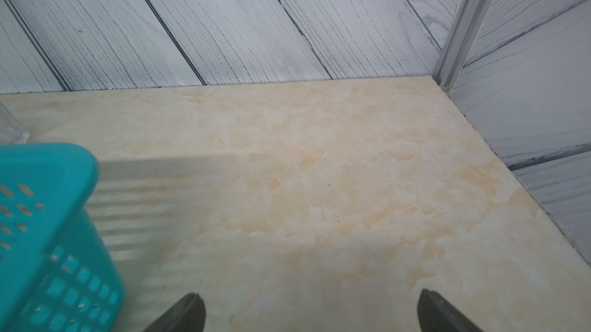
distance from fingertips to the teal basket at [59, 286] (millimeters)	120
